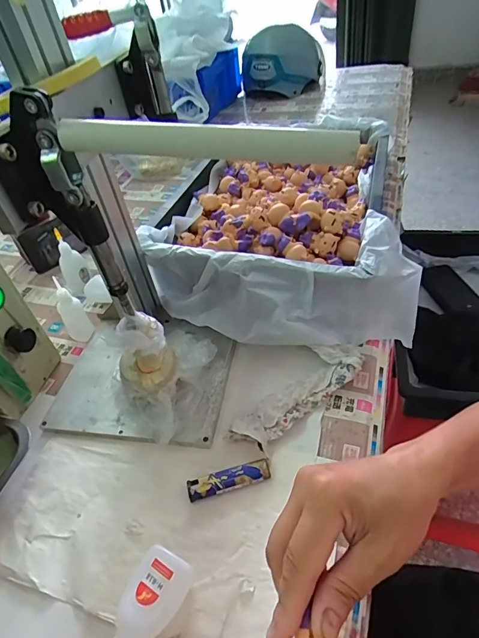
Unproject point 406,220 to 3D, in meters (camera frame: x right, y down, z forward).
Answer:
(0.766, -0.454, 1.857)

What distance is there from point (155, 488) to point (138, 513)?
2.6 centimetres

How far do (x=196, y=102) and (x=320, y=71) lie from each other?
540mm

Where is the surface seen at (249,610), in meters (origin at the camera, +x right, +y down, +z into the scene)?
(0.008, 0.231, 0.319)

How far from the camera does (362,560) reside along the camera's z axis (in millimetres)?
229

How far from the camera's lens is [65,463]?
0.43 metres

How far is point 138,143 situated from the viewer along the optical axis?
0.883 ft

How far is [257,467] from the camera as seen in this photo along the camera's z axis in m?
0.40

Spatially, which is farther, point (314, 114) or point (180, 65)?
point (314, 114)

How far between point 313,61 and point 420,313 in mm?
892

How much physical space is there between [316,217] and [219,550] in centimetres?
38.1

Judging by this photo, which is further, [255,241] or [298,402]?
[255,241]

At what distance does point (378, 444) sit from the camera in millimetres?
418

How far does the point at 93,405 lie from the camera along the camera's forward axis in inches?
18.60

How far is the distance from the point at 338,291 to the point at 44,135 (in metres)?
0.33

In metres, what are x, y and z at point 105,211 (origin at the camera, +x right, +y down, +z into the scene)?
(-0.144, -0.116, 0.433)

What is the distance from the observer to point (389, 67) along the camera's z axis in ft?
3.85

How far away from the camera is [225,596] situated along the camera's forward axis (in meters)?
0.33

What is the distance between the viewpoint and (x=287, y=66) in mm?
1154

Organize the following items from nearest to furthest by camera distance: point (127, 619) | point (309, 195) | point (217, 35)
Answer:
1. point (127, 619)
2. point (309, 195)
3. point (217, 35)

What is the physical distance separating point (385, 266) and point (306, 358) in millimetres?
141

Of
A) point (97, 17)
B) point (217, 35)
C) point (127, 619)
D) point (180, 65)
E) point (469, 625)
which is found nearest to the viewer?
point (127, 619)

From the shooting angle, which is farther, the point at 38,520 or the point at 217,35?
the point at 217,35
